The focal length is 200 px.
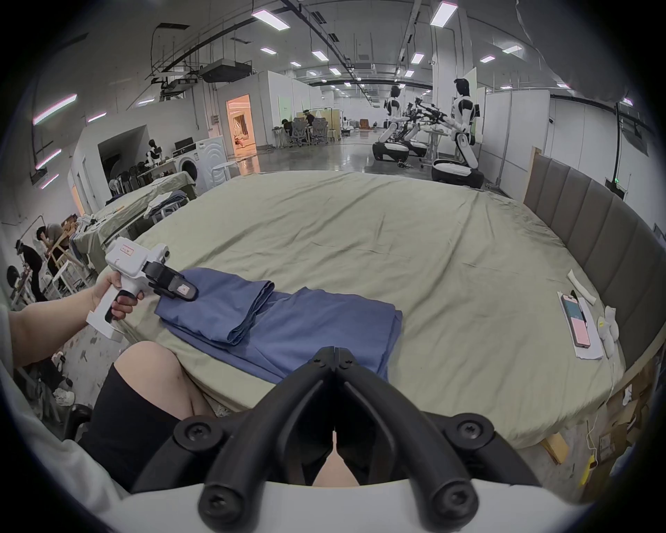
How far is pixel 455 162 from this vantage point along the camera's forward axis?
2136 mm

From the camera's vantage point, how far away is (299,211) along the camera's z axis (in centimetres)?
64.5

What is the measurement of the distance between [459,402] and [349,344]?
183 millimetres

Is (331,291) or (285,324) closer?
(285,324)

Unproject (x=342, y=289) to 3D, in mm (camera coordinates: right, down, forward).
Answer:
(17, 43, 365)

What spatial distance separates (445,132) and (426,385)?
408.8 cm

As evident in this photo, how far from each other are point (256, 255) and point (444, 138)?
5.783m

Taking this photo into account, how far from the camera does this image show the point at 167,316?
28.2 cm

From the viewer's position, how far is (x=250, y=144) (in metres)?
6.653

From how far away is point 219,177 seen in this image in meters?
2.377

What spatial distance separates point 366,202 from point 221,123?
865.3 cm

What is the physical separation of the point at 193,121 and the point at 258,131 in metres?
2.720

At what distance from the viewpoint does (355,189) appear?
0.810 metres

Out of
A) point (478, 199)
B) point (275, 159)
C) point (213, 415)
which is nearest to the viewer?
point (213, 415)

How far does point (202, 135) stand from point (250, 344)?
8.601 m

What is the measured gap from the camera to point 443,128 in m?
2.812

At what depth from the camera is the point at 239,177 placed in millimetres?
1224

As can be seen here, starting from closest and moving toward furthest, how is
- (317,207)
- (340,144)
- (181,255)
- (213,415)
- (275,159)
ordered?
1. (213,415)
2. (181,255)
3. (317,207)
4. (275,159)
5. (340,144)

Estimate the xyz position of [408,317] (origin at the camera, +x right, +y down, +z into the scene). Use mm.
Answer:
(128, 86, 309)

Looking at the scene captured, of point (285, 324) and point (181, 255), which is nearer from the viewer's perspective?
point (285, 324)

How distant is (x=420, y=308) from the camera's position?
0.323 metres

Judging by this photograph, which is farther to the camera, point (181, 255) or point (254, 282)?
point (181, 255)

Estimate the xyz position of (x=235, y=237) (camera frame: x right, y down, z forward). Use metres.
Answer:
(-0.285, -0.084, 0.530)
